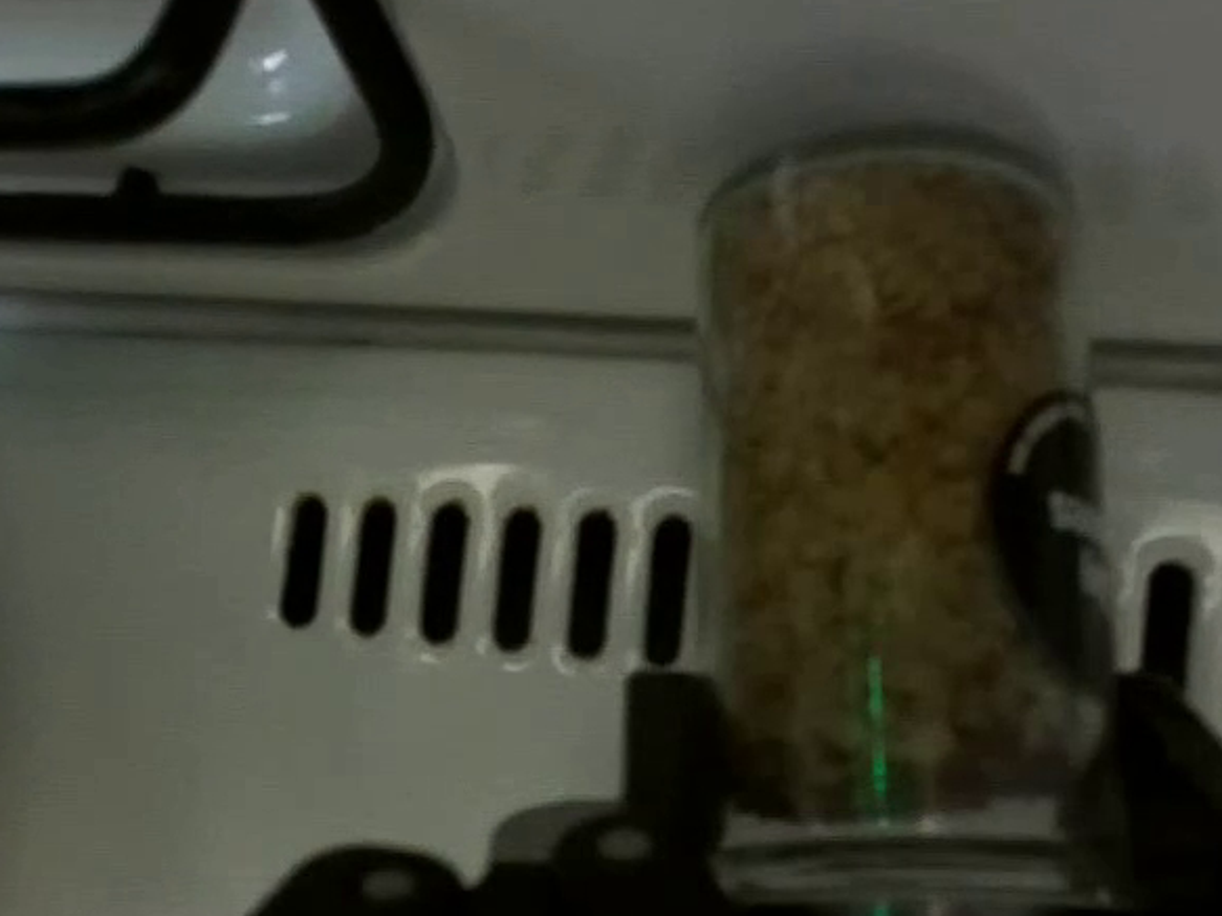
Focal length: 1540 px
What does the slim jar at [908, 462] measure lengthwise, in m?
A ruler laid along the slim jar at [908, 462] would read about 0.081 metres.
